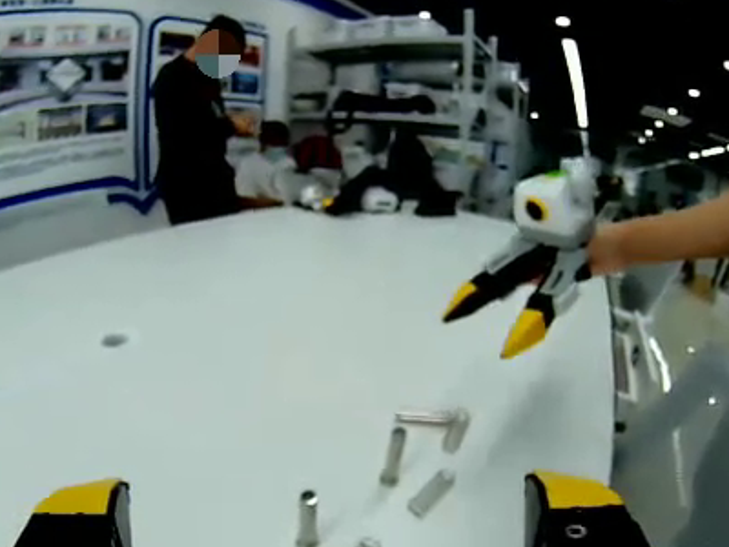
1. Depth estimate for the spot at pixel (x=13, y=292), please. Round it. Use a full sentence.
The spot at pixel (x=13, y=292) sits 54 cm from the camera.
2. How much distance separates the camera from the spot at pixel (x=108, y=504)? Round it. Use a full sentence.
The depth of the spot at pixel (x=108, y=504) is 7 cm.
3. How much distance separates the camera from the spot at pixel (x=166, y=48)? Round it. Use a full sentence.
The spot at pixel (x=166, y=48) appears at a camera distance of 185 cm.
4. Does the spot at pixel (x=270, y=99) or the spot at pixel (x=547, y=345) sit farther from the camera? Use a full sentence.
Of the pair the spot at pixel (x=270, y=99) and the spot at pixel (x=547, y=345), the one farther out is the spot at pixel (x=270, y=99).
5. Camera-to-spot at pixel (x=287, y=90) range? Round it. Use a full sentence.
The z-distance from the camera to the spot at pixel (x=287, y=90) is 276 cm.
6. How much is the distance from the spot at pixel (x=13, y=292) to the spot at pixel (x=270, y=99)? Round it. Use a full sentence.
Measured point to point, the spot at pixel (x=13, y=292) and the spot at pixel (x=270, y=99) are 252 cm apart.
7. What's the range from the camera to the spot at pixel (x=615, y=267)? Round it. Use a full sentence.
The range from the camera to the spot at pixel (x=615, y=267) is 35 cm.
